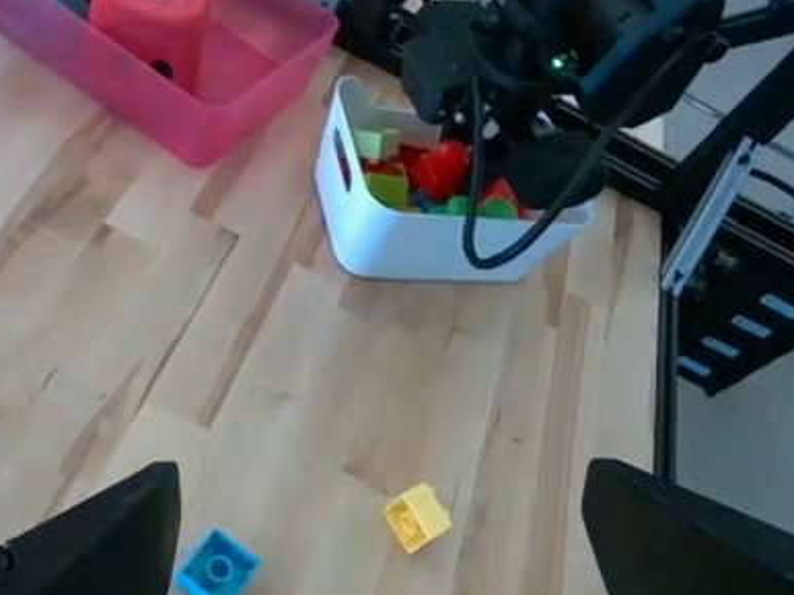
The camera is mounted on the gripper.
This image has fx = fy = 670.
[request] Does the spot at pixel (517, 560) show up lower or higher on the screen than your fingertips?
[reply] In the photo, the spot at pixel (517, 560) appears lower than the fingertips.
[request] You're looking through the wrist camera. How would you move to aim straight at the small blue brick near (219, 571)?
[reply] Slide 6.9 cm left and 17.0 cm down.
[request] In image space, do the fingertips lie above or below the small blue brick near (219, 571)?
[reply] The fingertips appear above the small blue brick near (219, 571) in the photo.
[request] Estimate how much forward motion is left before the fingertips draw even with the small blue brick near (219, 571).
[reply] Roughly 20.5 cm.
